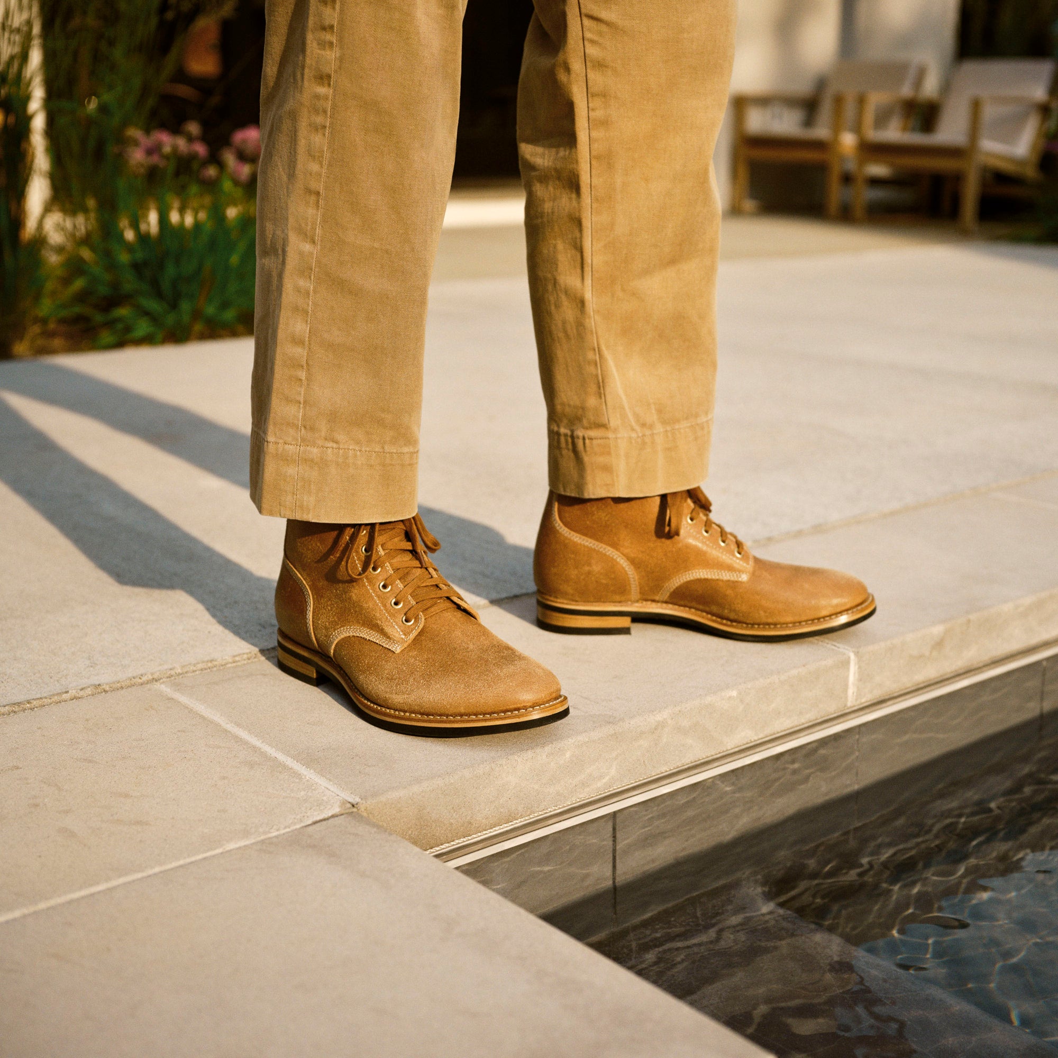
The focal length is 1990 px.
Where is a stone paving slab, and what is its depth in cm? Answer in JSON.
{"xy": [541, 764], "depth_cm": 153.2}
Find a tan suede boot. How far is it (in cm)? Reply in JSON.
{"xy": [676, 574], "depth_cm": 175.0}
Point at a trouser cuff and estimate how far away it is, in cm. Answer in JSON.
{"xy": [332, 481], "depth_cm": 156.8}
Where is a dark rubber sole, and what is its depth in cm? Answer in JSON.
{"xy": [679, 618], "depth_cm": 177.1}
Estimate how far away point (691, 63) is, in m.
1.65
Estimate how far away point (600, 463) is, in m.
1.70
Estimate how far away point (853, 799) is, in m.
1.73
